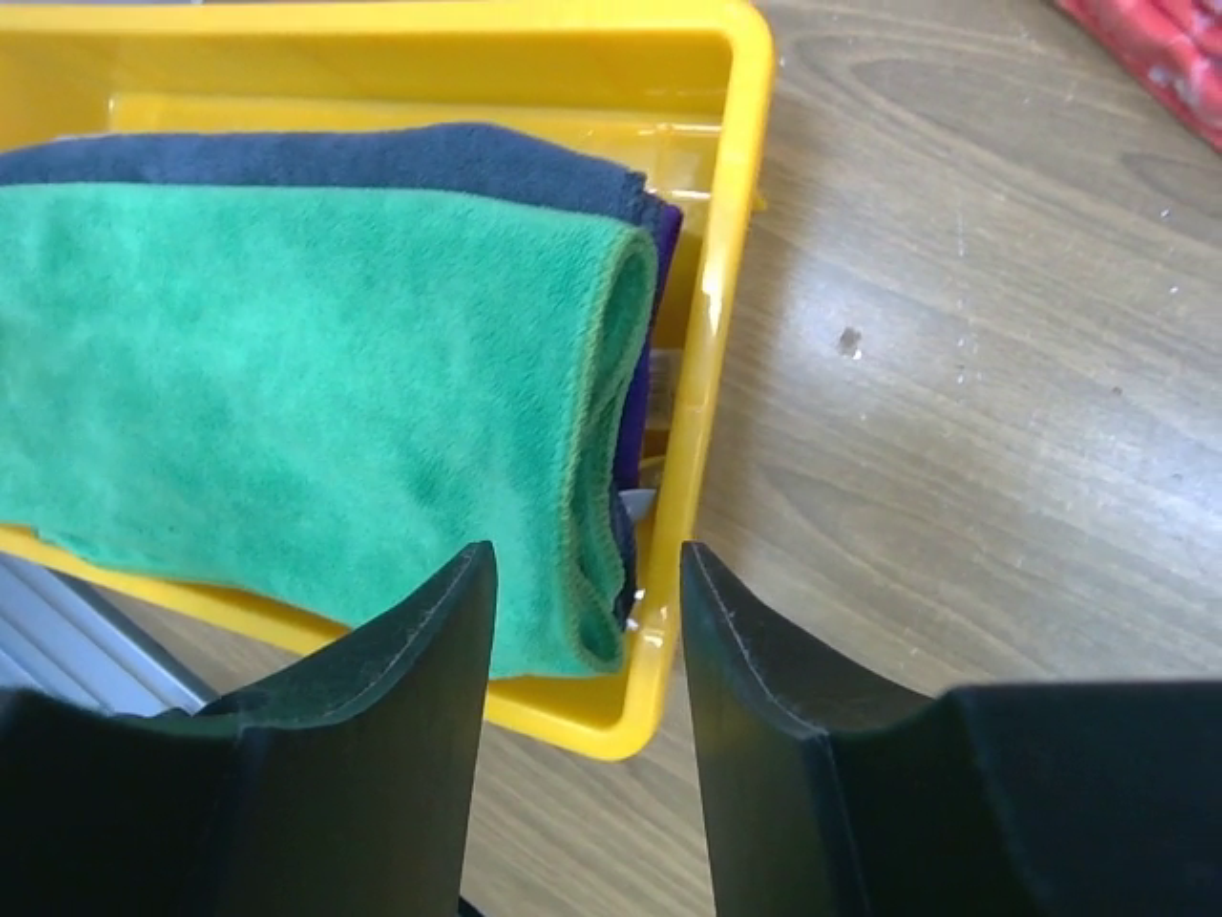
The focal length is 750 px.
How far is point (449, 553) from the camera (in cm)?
20.9
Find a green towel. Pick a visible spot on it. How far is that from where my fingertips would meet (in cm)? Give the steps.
Where the fingertips would meet: pixel (585, 562), depth ≈ 14.9 cm
Green towel: pixel (281, 392), depth ≈ 22.6 cm
Ahead = object depth − fingertip depth = 22.6 − 14.9 = 7.7 cm
Right of the fingertips ≈ -9.5 cm
Down from the fingertips ≈ -4.1 cm
Straight-line distance = √(ahead² + right² + down²) = √(7.7² + (-9.5)² + (-4.1)²) = 12.9 cm
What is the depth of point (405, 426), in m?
0.200
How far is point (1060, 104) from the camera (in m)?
0.249
